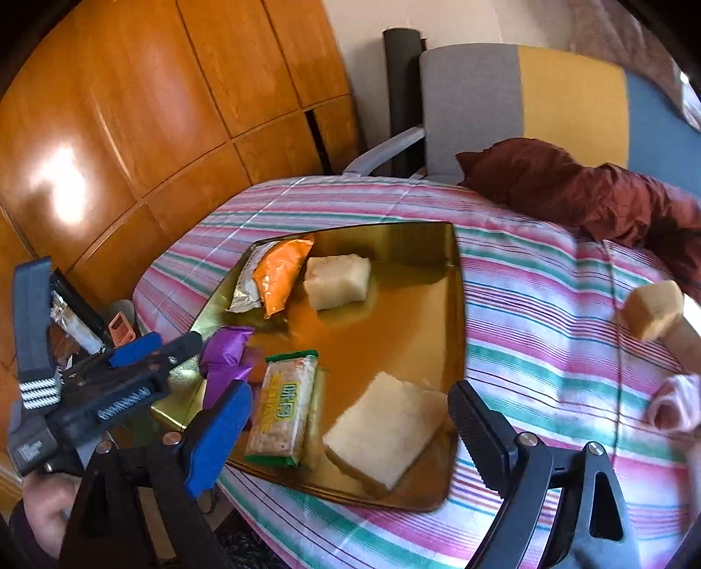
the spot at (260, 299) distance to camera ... 30 cm
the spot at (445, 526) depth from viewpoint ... 13 cm
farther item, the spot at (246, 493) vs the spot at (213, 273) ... the spot at (213, 273)
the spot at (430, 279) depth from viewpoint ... 30 cm
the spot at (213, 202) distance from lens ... 82 cm
